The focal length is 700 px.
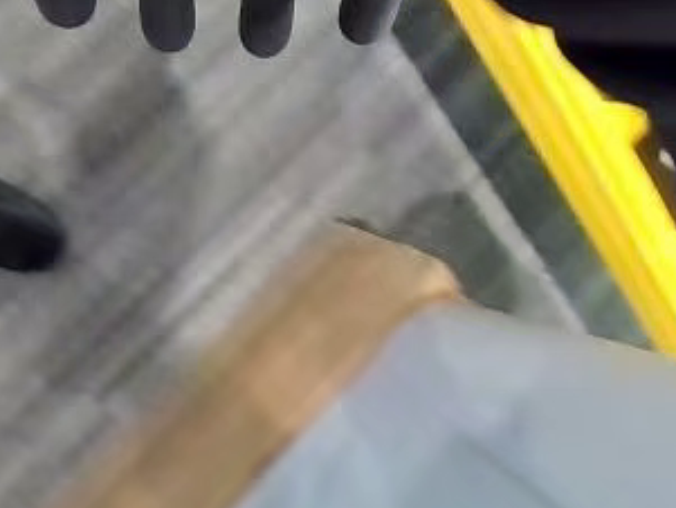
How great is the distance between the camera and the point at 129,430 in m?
0.641

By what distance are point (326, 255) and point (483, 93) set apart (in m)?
0.244

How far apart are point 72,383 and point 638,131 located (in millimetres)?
500

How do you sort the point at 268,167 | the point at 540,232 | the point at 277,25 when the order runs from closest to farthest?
the point at 277,25
the point at 268,167
the point at 540,232

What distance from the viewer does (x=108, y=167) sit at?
1.937 ft

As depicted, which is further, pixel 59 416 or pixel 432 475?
pixel 59 416

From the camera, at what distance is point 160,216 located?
24.43 inches

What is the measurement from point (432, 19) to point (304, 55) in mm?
141

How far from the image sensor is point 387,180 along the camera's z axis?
2.365 ft

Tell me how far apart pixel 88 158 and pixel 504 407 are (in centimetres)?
38.2

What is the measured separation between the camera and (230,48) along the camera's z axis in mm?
618

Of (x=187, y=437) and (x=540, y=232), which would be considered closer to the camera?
(x=187, y=437)

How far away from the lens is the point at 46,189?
0.569 meters

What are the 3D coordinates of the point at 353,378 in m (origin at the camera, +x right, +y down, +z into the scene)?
(0.009, 0.090, 0.527)

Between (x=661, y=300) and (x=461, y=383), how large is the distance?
0.274 m

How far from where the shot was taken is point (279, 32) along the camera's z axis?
18.4 cm

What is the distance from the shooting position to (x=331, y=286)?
625mm

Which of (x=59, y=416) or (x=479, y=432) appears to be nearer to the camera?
(x=479, y=432)

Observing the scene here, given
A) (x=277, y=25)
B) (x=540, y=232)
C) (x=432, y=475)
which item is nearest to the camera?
(x=277, y=25)

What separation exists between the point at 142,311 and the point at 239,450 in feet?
0.540

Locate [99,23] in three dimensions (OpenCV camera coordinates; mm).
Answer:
(-201, -196, 560)

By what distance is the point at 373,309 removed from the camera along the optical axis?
22.58 inches

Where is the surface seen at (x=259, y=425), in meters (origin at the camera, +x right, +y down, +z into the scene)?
(-0.062, 0.133, 0.553)
